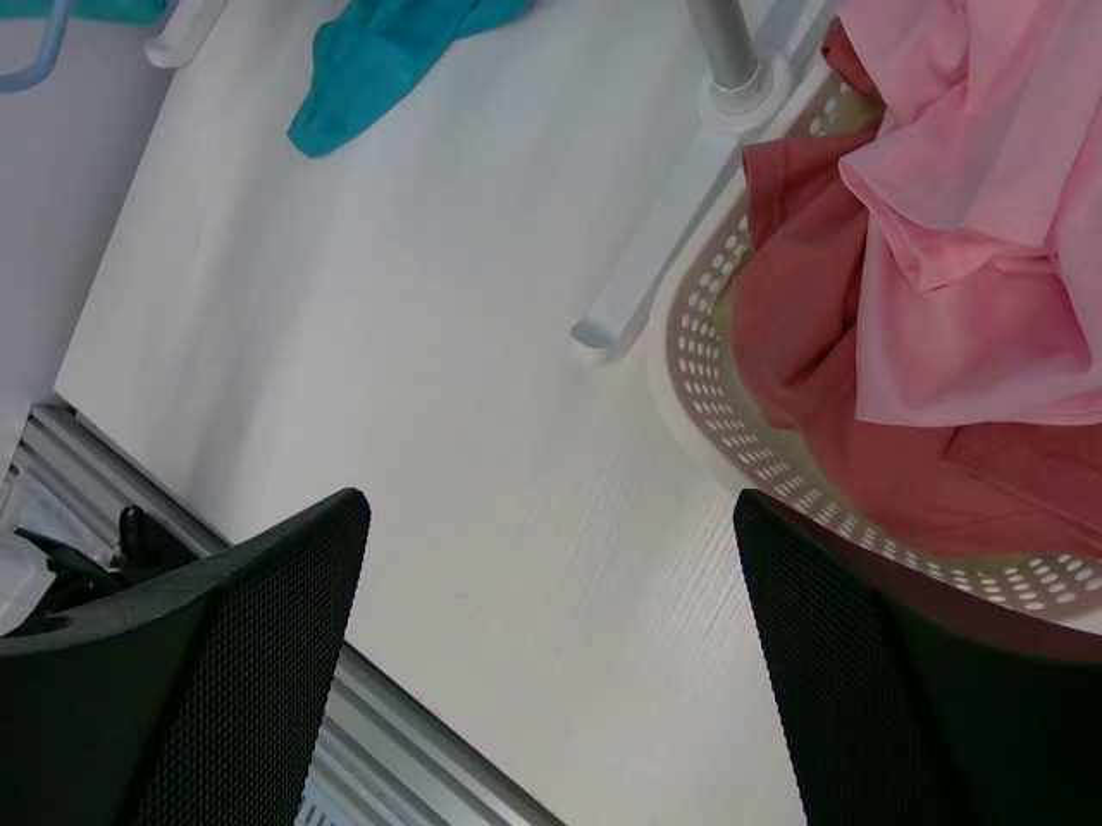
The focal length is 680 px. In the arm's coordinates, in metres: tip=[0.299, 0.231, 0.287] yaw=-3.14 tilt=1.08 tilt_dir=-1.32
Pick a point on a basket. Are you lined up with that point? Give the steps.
Basket: pixel (689, 369)
Spot straight below the gripper: (753, 502)
Error right in the image ≈ -0.021 m
Error up in the image ≈ 0.070 m
Image right, in the arm's axes = (cos(yaw), sin(yaw)) = (cos(-3.14), sin(-3.14)) = (-1.000, -0.002)
Image up, in the arm's axes = (-sin(yaw), cos(yaw)) = (0.002, -1.000)
Move = error right * image right + error up * image up = -0.021 * (-1.000, -0.002) + 0.070 * (0.002, -1.000) = (0.021, -0.070) m
Target = tip + move = (0.299, 0.231) + (0.021, -0.070) = (0.320, 0.161) m
Length of the move = sqrt(0.021^2 + (-0.070)^2) = 0.073 m
Lined up (within 0.02 m)? 0.073 >= 0.02, so no
